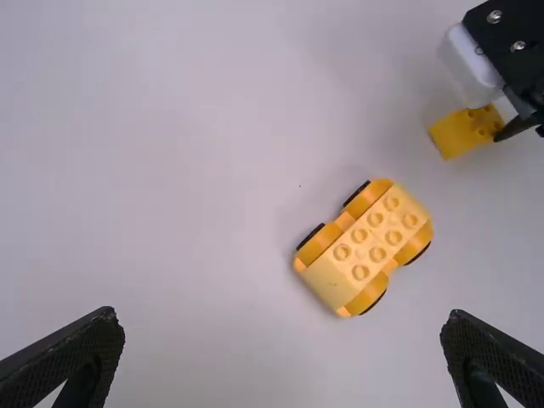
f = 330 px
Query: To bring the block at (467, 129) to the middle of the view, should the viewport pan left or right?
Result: right
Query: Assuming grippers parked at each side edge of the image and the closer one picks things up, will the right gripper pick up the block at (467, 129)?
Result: yes
